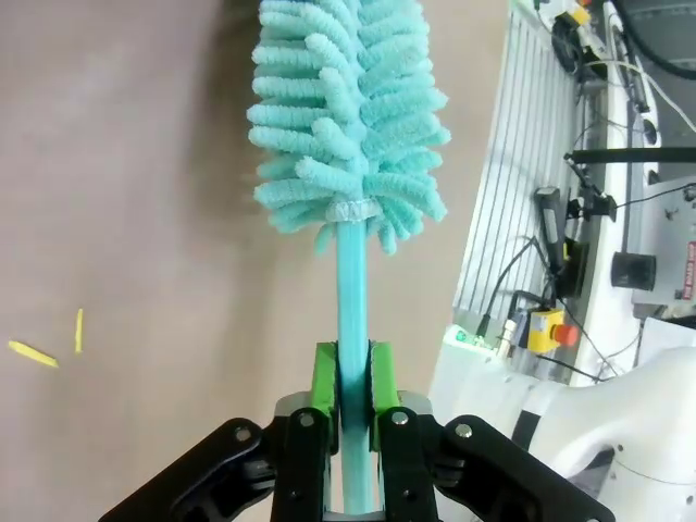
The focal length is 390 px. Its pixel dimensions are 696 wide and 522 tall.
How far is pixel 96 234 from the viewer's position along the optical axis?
17.4cm

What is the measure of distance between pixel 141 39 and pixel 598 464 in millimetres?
534

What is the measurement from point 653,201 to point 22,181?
1.223m

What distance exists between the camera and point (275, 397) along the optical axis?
24.7 centimetres

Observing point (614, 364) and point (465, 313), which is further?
point (614, 364)

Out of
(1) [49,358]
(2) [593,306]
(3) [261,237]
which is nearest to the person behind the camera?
(1) [49,358]

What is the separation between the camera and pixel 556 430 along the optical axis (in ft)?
1.155

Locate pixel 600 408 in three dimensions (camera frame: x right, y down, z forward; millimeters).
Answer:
(260, 146, 334)

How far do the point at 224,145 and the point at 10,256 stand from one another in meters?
0.135

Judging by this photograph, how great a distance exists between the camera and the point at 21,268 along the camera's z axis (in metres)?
0.151

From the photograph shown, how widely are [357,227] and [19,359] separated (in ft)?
0.615

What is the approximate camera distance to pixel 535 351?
682 mm

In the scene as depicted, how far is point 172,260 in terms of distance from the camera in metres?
0.201

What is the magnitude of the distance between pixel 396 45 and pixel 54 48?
177 mm

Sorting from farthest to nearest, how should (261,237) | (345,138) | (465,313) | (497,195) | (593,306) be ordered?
(593,306), (497,195), (465,313), (261,237), (345,138)

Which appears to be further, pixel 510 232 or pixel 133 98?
pixel 510 232

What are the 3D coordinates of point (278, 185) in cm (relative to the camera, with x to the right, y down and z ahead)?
(-2.4, -2.8, 13.1)

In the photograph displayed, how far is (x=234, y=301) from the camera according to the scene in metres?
0.225

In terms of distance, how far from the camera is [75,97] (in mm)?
157

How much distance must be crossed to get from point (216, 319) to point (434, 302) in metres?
0.184

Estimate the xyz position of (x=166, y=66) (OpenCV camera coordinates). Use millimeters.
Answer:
(-101, -111, 184)

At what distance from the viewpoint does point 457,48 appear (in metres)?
0.319
